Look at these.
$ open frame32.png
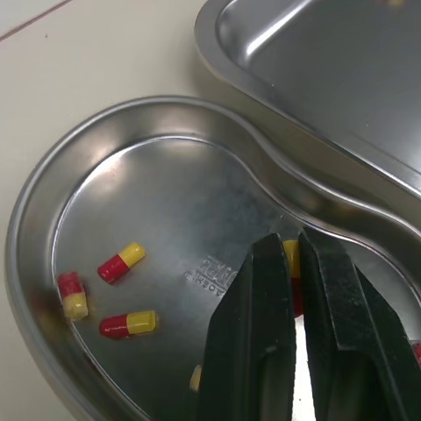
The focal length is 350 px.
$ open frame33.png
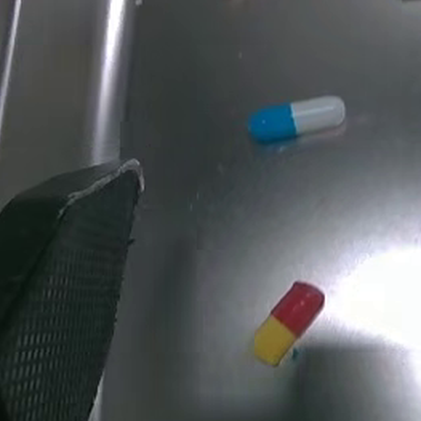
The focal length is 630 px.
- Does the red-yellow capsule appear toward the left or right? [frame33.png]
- right
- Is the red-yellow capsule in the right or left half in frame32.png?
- left
